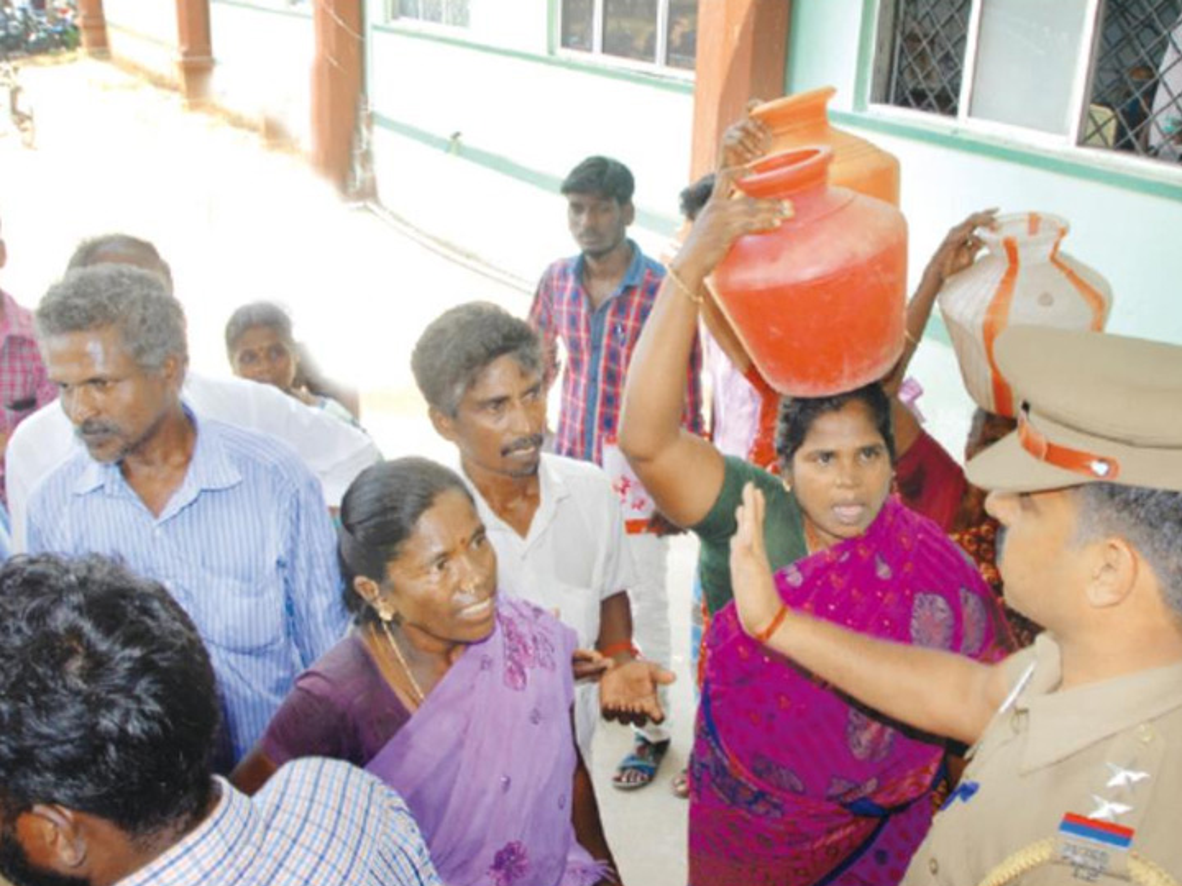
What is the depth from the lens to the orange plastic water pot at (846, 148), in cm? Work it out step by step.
Edge pixels: (752, 106), (901, 183)
Real size across the view: about 37.8 cm
Size in pixels = sqrt((901 - 752)^2 + (183 - 106)^2) = 168 px
Focal length: about 1120 px
Depth = focal length * real size / size in pixels = 1120 * 37.8 / 168 = 252.0 cm
